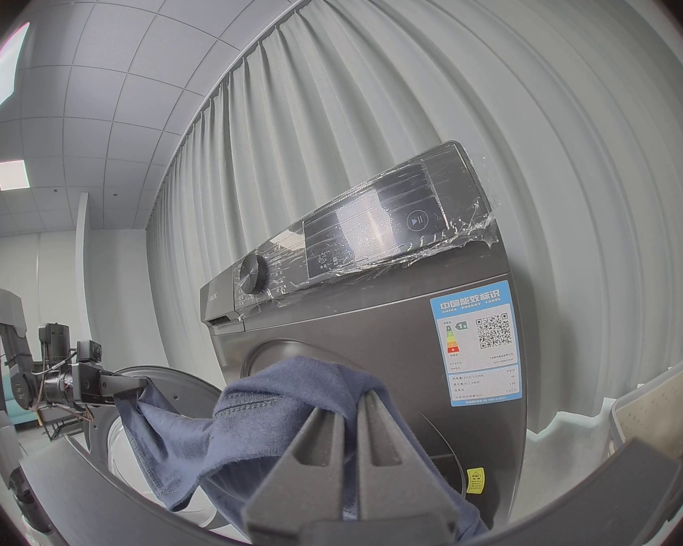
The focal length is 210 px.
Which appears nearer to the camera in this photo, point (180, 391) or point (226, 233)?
point (180, 391)

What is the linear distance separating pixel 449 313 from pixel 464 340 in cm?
2.7

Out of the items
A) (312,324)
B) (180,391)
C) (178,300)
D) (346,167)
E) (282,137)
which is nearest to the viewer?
(312,324)

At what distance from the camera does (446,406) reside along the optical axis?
166mm

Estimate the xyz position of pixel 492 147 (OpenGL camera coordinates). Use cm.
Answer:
(48.0, 40.7, -50.4)

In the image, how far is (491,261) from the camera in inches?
5.53

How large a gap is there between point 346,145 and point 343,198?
74.9 cm

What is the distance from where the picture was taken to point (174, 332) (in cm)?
222.5

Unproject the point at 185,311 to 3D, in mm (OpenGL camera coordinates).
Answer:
(-1632, -397, -1836)

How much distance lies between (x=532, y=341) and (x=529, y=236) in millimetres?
333

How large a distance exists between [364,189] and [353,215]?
0.029 meters

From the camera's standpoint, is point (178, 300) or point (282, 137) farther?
point (178, 300)

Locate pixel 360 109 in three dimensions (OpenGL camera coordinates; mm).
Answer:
(79, 716, -759)

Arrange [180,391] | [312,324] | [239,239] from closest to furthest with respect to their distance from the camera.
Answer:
[312,324] → [180,391] → [239,239]

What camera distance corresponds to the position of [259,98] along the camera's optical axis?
109.7cm

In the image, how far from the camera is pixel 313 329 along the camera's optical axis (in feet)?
0.808

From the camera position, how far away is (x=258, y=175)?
1.064 meters

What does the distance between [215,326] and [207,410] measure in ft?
0.609

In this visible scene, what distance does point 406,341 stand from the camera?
0.602ft

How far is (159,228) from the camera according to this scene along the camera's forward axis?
7.908 feet

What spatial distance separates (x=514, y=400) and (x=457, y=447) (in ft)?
0.278

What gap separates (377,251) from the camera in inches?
7.23

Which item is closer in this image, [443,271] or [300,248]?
[443,271]
